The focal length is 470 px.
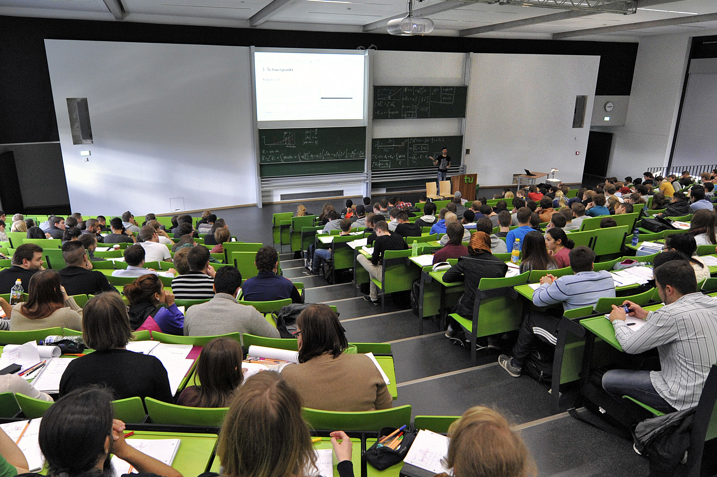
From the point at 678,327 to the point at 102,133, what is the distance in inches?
449

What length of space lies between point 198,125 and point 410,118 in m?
6.01

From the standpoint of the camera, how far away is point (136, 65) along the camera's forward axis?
10.4m

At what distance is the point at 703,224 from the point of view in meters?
5.14

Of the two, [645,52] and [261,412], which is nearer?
[261,412]

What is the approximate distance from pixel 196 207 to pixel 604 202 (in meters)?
9.21

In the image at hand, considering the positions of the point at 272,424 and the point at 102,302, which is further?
the point at 102,302

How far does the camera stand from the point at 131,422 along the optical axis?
2.14 metres

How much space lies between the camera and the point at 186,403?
221cm

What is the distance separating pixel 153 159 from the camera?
36.5 feet

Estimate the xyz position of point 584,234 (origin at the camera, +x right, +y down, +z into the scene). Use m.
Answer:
(2.72, -0.06, 5.77)

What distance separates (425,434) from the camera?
2044mm

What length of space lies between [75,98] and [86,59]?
896mm

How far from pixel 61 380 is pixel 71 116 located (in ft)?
33.0

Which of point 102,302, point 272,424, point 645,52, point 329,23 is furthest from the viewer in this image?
point 645,52

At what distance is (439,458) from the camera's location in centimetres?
191

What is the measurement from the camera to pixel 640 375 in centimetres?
307

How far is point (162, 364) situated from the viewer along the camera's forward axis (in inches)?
95.7

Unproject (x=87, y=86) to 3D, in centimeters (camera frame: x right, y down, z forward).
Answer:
(-610, -340, 1016)

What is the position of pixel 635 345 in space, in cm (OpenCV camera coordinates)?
(166, 64, 288)

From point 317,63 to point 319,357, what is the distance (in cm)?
1109

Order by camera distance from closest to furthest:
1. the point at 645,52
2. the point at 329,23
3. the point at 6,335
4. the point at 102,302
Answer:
the point at 102,302, the point at 6,335, the point at 329,23, the point at 645,52

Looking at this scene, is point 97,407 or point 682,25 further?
point 682,25
